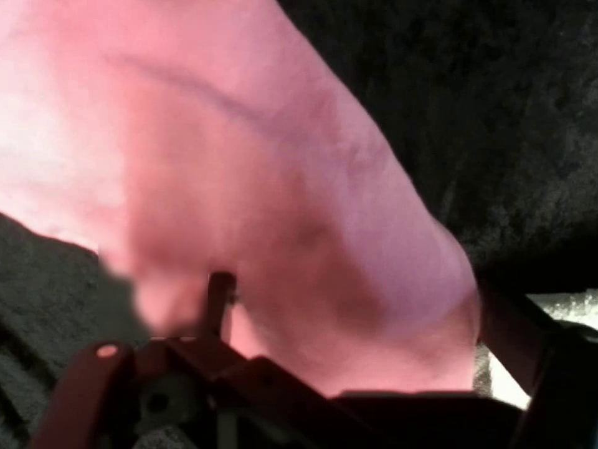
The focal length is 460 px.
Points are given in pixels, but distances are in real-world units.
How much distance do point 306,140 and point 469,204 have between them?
8.9 centimetres

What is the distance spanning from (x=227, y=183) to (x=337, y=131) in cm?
4.0

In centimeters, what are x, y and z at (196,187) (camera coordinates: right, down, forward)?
(-3.5, -1.2, 15.2)

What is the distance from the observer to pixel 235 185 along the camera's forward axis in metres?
0.150

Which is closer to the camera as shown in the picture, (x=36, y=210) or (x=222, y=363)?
(x=222, y=363)

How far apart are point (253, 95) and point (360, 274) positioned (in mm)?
68

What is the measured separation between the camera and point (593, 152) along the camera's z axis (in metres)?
0.193

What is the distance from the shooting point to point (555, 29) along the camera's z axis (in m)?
0.165

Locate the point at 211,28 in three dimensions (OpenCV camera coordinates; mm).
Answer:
(-27, -59, 137)

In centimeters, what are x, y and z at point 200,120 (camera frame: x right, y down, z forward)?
(-3.1, -3.3, 14.4)

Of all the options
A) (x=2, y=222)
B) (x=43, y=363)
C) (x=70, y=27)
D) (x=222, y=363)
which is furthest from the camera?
(x=43, y=363)

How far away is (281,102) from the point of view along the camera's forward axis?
0.478 ft

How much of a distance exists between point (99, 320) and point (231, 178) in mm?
117

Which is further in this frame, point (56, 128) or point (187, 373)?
point (56, 128)

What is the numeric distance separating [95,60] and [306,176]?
0.076 m

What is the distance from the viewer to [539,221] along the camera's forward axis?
0.685 feet

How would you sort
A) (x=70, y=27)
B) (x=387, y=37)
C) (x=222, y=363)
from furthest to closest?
(x=387, y=37) > (x=70, y=27) > (x=222, y=363)

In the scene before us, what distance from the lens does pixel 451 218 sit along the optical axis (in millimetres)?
203

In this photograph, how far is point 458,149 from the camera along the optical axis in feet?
0.608

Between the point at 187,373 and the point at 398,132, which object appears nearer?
the point at 187,373

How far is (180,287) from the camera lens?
0.164 metres

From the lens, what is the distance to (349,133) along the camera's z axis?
151 mm

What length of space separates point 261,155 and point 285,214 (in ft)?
0.069
